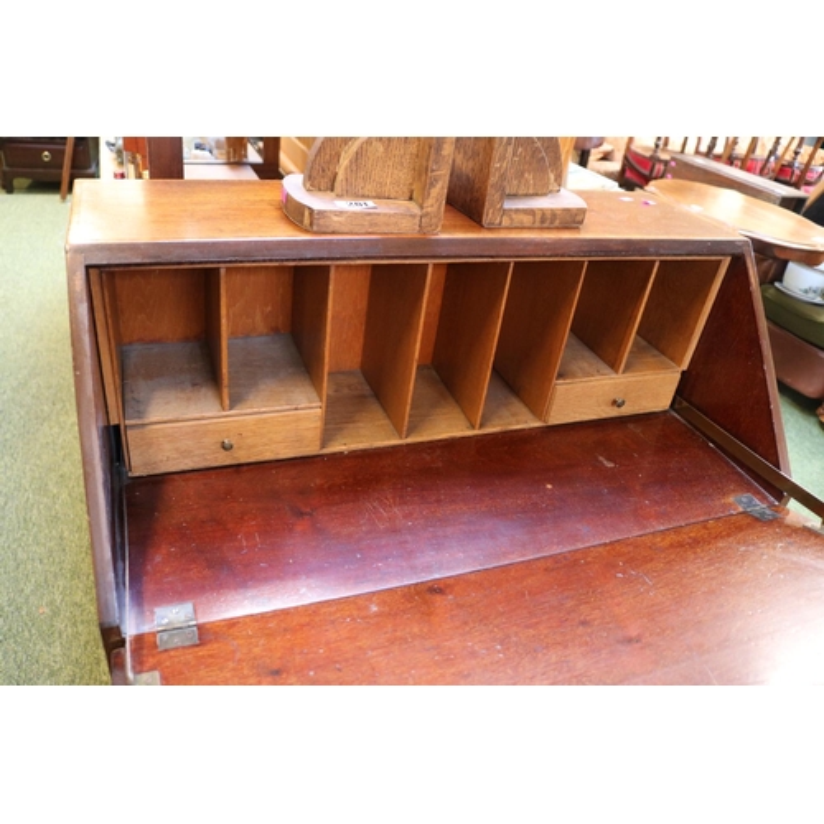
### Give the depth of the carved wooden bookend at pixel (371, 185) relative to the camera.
That's 1079 millimeters.

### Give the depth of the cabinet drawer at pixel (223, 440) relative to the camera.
That's 1132 millimeters.

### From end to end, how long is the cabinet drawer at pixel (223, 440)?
Looks like 199 millimeters.

